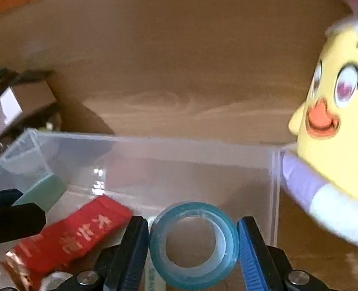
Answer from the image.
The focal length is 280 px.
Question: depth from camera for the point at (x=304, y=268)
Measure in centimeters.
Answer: 19.2 cm

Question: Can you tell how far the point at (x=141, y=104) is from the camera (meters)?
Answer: 0.332 m

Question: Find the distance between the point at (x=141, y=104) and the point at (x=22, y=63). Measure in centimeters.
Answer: 18.1 cm

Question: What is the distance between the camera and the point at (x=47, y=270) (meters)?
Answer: 0.193 m

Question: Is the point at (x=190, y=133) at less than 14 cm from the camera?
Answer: No

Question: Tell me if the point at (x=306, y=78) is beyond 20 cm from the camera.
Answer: Yes

